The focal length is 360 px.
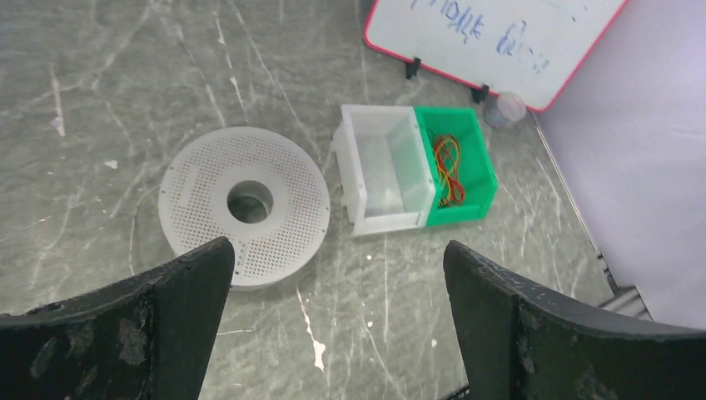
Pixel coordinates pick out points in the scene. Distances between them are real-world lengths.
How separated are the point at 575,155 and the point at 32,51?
0.96 meters

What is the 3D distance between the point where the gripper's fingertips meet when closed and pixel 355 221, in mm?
348

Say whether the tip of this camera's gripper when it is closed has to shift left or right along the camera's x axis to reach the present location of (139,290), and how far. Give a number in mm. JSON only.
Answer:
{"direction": "left", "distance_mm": 47}

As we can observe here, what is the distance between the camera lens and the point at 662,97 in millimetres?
619

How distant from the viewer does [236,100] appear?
1.765ft

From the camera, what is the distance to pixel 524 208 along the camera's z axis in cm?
68.6

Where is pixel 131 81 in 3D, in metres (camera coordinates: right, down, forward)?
(-0.303, -0.167, 0.491)

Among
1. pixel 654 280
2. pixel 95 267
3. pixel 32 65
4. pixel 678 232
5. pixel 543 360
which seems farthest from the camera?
pixel 654 280

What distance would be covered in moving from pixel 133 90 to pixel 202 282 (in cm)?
48.1

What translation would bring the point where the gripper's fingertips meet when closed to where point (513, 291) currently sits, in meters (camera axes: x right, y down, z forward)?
(0.046, 0.005, -0.060)

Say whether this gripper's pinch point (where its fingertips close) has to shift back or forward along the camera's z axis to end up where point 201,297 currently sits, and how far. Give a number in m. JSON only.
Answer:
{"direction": "back", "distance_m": 0.031}

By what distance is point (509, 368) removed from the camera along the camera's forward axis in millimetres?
87

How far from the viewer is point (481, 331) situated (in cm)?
10.6

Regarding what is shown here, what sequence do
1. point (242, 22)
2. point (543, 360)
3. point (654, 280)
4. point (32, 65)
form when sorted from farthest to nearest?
point (654, 280), point (242, 22), point (32, 65), point (543, 360)

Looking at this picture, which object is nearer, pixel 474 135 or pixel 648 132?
pixel 474 135

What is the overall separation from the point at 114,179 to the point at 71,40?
8.20 inches

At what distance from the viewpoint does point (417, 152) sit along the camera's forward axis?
53.7 centimetres

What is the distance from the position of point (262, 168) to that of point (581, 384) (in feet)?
1.39

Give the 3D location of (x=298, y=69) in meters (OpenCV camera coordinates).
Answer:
(-0.089, -0.220, 0.596)

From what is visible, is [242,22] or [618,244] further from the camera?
[618,244]

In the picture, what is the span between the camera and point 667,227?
0.66m

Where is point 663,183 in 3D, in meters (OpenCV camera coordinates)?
(0.565, -0.034, 0.646)

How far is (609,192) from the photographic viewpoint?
0.73 meters

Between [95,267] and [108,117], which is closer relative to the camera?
[95,267]

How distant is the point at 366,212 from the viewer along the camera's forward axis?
560mm

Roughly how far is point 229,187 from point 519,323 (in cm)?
39.6

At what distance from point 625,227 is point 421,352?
51.9cm
